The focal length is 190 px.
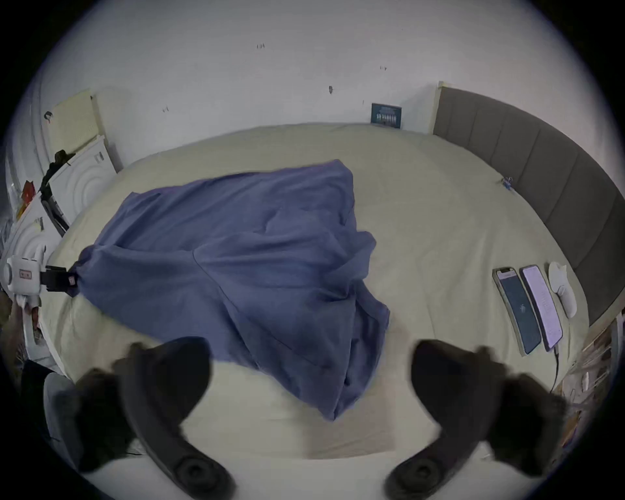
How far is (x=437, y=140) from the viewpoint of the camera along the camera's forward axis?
0.567 meters

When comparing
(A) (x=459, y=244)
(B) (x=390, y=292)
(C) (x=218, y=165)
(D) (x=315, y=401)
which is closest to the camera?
(D) (x=315, y=401)

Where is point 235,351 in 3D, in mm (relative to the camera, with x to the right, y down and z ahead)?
(-82, 107, 167)

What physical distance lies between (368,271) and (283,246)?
10.7 cm

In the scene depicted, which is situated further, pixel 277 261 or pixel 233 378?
pixel 277 261

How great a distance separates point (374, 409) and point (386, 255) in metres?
0.159

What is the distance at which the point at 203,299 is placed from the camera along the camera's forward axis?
0.651 ft

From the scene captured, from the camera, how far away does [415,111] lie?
0.725 m

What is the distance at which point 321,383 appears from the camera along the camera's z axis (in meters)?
0.133

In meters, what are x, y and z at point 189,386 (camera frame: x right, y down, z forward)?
(-0.064, 0.071, 0.064)

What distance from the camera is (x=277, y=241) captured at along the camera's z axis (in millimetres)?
226

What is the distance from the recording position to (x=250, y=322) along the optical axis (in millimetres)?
176

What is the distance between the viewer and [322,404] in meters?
0.120

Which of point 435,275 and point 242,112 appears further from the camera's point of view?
point 242,112

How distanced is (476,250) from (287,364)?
28.5 cm

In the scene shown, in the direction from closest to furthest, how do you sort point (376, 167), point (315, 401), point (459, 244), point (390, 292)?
point (315, 401) → point (390, 292) → point (459, 244) → point (376, 167)

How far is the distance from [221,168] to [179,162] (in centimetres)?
28.3

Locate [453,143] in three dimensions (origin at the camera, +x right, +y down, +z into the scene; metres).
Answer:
(0.637, -0.483, 0.580)

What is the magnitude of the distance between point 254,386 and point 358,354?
0.090m

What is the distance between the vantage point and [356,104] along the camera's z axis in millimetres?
742

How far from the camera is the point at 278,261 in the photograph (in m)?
0.216

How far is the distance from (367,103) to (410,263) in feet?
3.144

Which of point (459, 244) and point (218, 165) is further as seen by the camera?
point (218, 165)
